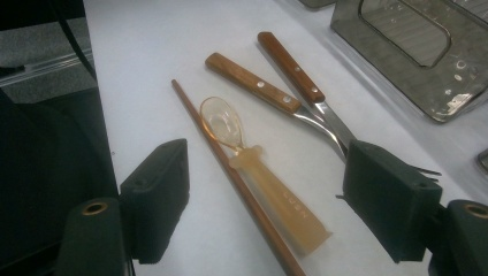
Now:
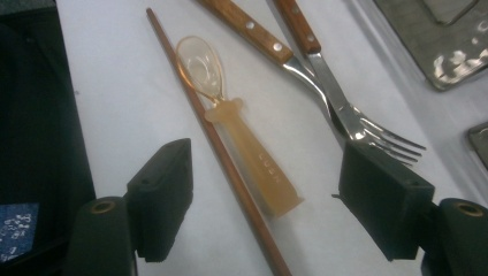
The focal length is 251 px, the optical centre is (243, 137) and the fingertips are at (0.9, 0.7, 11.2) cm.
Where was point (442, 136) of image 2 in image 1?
[454, 163]
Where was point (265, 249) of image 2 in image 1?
out of view
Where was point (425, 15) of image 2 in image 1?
[409, 62]
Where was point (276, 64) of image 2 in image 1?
[288, 114]
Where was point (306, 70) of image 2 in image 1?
[315, 116]
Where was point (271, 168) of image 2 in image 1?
[296, 204]
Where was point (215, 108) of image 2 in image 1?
[237, 156]
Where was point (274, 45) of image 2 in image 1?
[284, 98]
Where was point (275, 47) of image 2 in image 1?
[285, 100]
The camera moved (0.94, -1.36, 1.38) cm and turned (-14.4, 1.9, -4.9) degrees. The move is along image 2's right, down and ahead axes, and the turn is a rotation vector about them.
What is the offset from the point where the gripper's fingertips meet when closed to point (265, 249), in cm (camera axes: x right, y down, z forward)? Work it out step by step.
Match in image 1: out of view, so can't triangulate
Depth ≈ 14.7 cm
Right of the camera = (x - centre x) × depth / focal length = (265 - 243) × 14.7 / 251 = 1.3 cm
Down from the camera = (y - centre y) × depth / focal length = (249 - 137) × 14.7 / 251 = 6.6 cm
Offset = (right, down, depth) - fingertips = (1.3, 6.6, 14.7) - (0.9, 0.7, 11.2) = (0.4, 5.9, 3.5) cm
Would closing now pinch that exact spot? no
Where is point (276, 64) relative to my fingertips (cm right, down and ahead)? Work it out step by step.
Match in image 1: (288, 114)
Lens distortion: small
With the camera's turn undone = (288, 114) rotated by (14.4, -1.9, 4.9) degrees = (286, 52)
Disparity in y = 52 - 64 = -12 px
Pixels from centre = 52 - 137 = -85 px
Depth = (focal length × move down - pixels from centre × move ahead) / disparity = (251 × (-1.36) - (-85) × 1.38) / (-12) = (-341.36 - (-117.3)) / (-12) = -224.06 / (-12) = 18.7 cm
Right of the camera = (x - centre x) × depth / focal length = (276 - 243) × 18.7 / 251 = 2.5 cm
Down from the camera = (y - centre y) × depth / focal length = (64 - 137) × 18.7 / 251 = -5.4 cm
Offset = (right, down, depth) - fingertips = (2.5, -5.4, 18.7) - (0.9, 0.7, 11.2) = (1.6, -6.1, 7.5) cm
Would closing now pinch that exact spot? no
